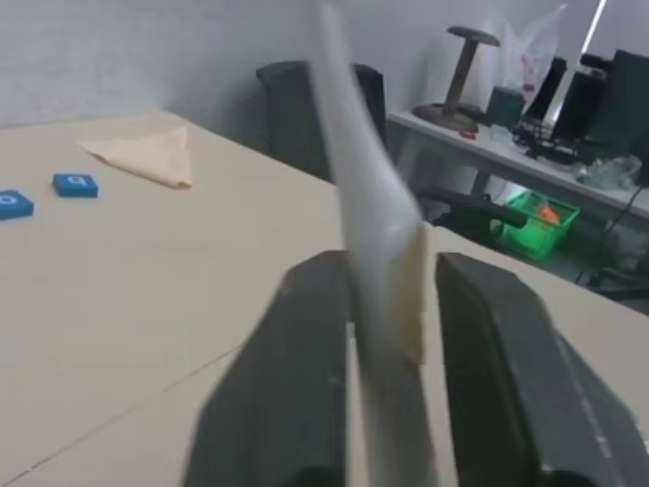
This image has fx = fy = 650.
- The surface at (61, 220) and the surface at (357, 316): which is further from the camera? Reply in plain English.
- Between the surface at (61, 220) and the surface at (357, 316), the more distant from the lens is the surface at (61, 220).
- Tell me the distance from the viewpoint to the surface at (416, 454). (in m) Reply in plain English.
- Seen from the camera, the surface at (416, 454) lies at a depth of 0.098 m.
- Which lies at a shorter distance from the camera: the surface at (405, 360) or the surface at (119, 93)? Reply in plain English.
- Between the surface at (405, 360) and the surface at (119, 93), the one more in the foreground is the surface at (405, 360).
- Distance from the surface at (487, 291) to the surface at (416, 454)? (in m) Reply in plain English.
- The surface at (416, 454) and the surface at (487, 291) are 0.032 m apart.
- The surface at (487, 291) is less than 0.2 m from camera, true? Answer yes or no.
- Yes.
